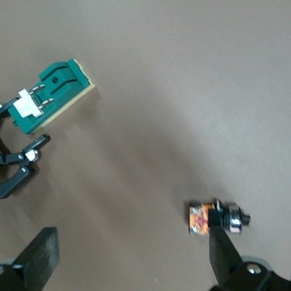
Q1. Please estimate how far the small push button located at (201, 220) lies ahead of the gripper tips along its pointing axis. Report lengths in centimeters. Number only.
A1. 16.3

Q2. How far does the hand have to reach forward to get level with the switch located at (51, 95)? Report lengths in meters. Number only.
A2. 0.200

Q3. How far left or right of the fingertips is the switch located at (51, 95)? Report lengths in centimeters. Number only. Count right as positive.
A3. -12.1

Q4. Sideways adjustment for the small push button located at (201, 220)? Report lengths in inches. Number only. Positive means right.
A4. 3.1

